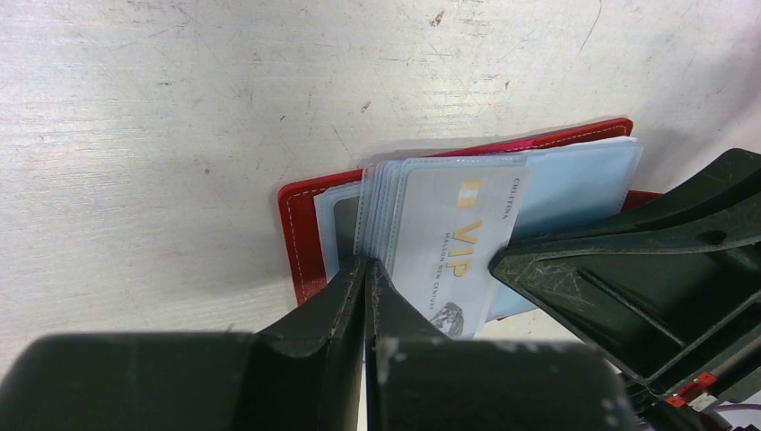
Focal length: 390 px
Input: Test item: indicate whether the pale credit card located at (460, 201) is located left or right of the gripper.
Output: right
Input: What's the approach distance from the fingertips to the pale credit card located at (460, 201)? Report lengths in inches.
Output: 0.7
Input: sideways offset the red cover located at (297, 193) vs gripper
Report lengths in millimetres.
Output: 22 to the left
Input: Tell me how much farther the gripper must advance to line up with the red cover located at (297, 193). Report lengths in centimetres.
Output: 0.8
